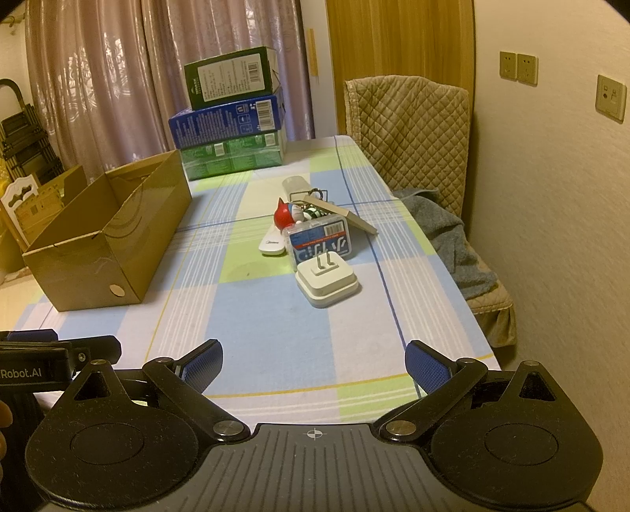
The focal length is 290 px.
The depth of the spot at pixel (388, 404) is 24.7 centimeters.
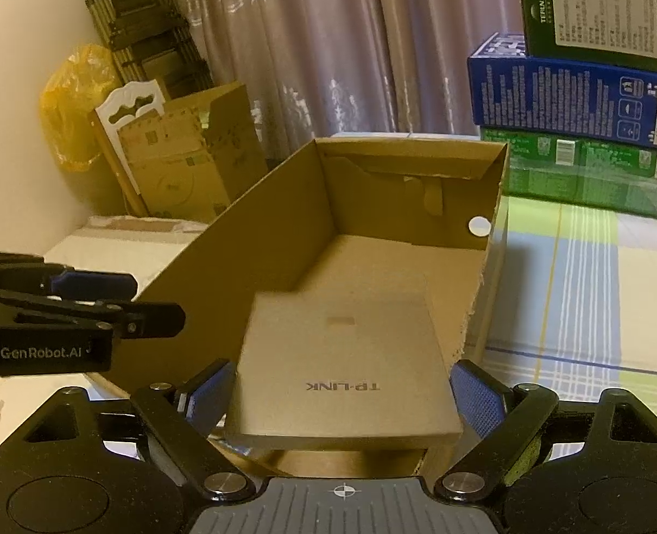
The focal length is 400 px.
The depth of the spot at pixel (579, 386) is 27.2 centimeters.
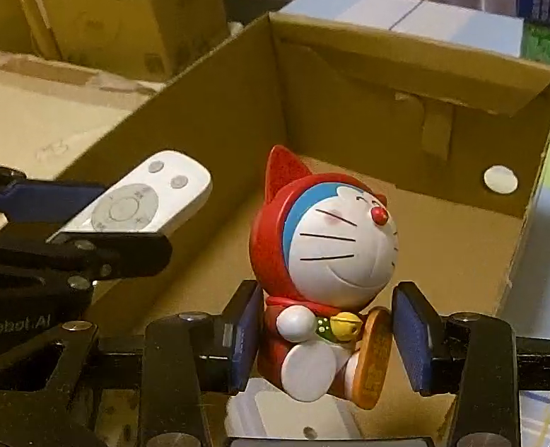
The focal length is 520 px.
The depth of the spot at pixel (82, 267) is 17.0 centimeters.
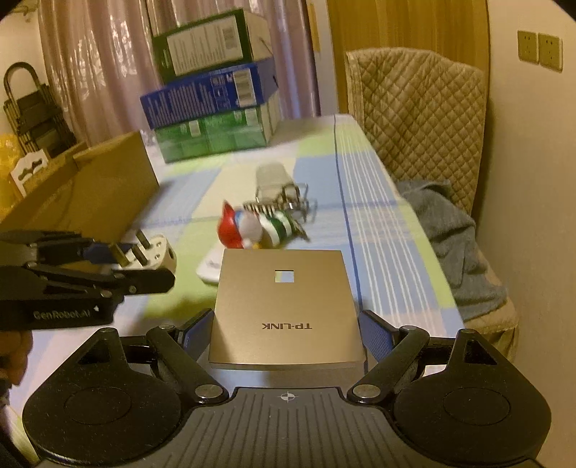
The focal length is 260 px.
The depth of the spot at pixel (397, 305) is 22.3 centimeters.
